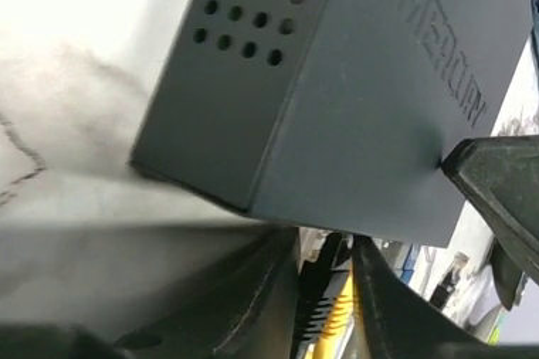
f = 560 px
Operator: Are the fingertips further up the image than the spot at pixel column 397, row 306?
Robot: Yes.
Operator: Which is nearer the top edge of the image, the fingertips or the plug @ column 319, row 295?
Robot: The fingertips.
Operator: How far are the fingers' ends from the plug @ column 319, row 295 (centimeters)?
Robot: 1.3 cm.
